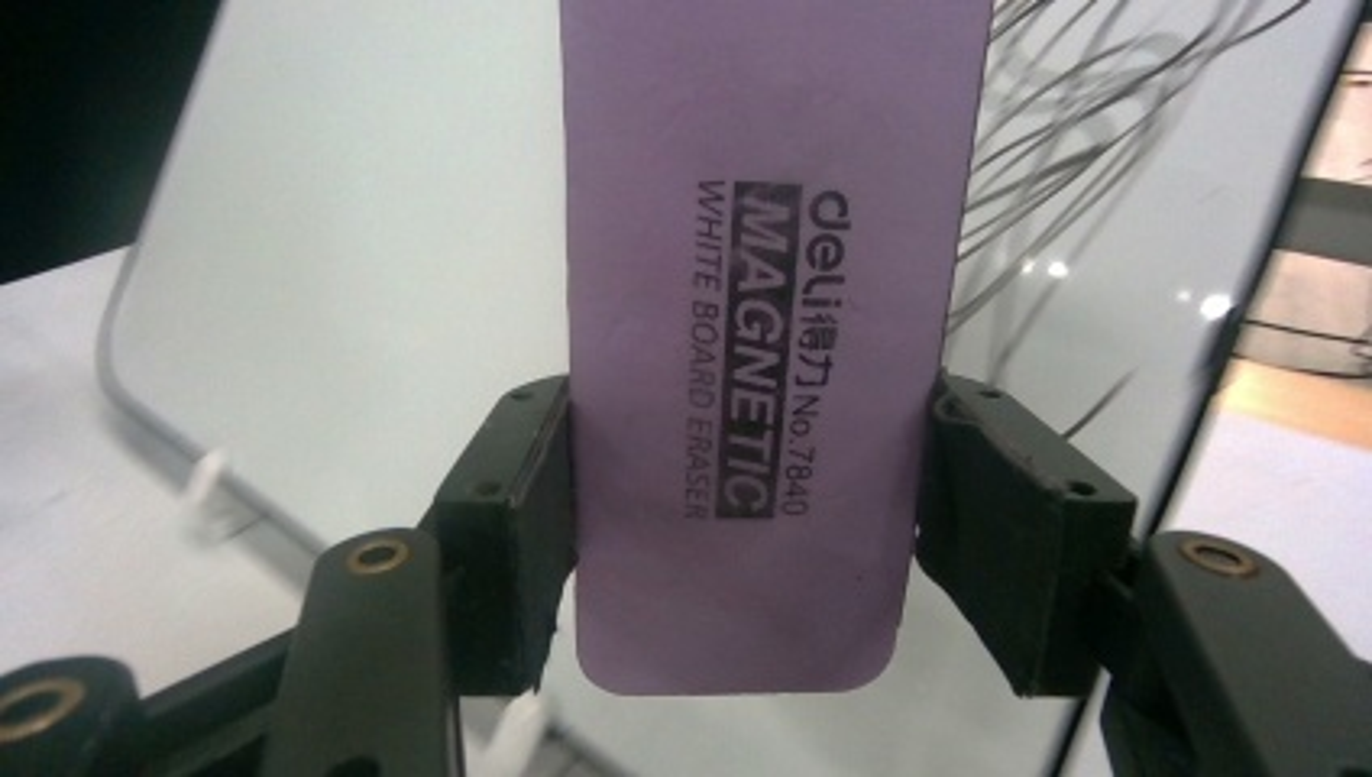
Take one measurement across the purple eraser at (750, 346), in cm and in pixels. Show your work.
True size ≈ 4.6 cm
Edges: (574, 346), (940, 346)
Apparent size = 940 − 574 = 366 px
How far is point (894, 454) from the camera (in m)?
0.093
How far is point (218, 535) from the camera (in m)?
0.274
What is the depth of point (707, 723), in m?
0.165
